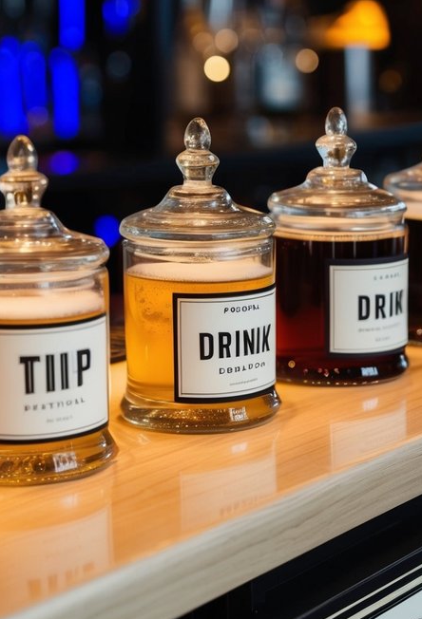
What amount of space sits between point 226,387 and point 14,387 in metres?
0.16

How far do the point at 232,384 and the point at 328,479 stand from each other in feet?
0.40

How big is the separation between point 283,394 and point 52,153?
1.84 meters

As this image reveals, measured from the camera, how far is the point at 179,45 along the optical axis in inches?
124

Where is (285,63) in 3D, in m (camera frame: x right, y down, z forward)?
(0.19, -0.65, 3.32)

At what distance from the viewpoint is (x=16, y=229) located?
0.78 metres

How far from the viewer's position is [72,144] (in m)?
2.79

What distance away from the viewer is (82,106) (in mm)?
2837

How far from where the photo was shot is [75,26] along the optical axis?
2.90 metres

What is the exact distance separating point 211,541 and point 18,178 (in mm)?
265

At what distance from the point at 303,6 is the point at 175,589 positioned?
10.4 ft

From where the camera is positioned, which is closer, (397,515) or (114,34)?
(397,515)

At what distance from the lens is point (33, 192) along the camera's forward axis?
80 centimetres

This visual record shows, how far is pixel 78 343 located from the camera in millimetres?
747

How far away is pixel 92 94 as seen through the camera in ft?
9.34

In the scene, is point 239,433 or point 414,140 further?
point 414,140

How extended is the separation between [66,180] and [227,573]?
179cm

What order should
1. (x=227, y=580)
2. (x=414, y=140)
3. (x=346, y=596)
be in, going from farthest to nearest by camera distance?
(x=414, y=140) → (x=346, y=596) → (x=227, y=580)

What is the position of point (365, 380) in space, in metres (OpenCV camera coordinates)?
(0.12, 0.05, 0.97)

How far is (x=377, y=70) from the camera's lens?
395 cm

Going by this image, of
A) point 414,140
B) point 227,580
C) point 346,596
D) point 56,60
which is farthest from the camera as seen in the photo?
point 414,140

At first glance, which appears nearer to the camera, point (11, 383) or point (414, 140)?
point (11, 383)

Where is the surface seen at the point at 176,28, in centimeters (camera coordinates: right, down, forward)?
(-9, -71, 322)
